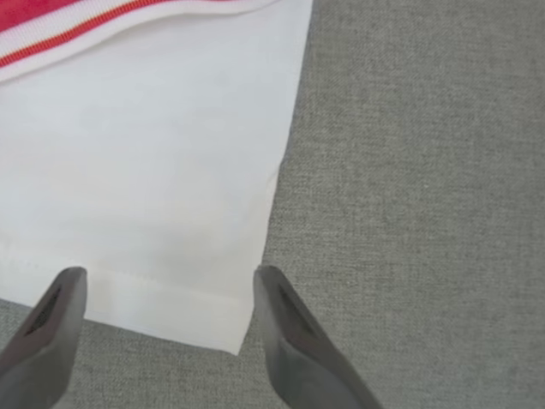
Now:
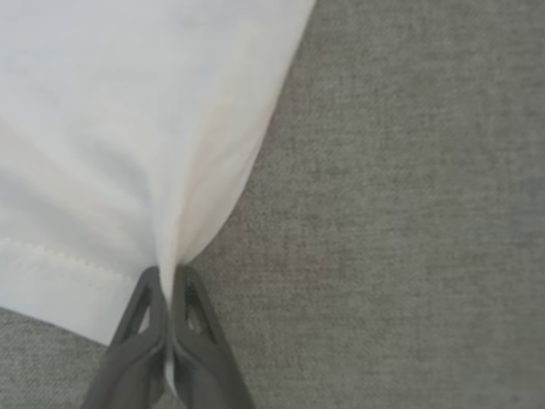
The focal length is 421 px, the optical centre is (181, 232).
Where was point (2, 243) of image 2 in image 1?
[5, 227]
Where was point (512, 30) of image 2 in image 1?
[367, 128]
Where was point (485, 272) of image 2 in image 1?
[334, 283]
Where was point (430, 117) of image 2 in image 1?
[308, 177]
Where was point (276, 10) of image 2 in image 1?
[216, 95]
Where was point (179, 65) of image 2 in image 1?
[147, 121]
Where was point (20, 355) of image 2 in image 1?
[6, 311]
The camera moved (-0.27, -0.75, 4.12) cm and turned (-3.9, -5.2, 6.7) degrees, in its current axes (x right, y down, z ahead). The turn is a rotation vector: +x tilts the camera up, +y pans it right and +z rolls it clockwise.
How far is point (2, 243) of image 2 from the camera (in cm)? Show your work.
Same point in image 1: (5, 227)
Lens distortion: small
With the camera's turn undone = (5, 227) rotated by (3.9, 5.2, -6.7) degrees = (47, 217)
Disparity in x = 47 - 2 = 45 px
Pixels from centre = 47 - 181 = -134 px
Depth = (focal length * move right - pixels from centre * move ahead) / disparity = (421 * (-0.27) - (-134) * 4.12) / 45 = (-113.67 - (-552.08)) / 45 = 438.41 / 45 = 9.7 cm
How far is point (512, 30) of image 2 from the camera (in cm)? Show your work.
Same point in image 1: (367, 128)
Lens distortion: too large to triangulate
Depth by eye: about 8.7 cm
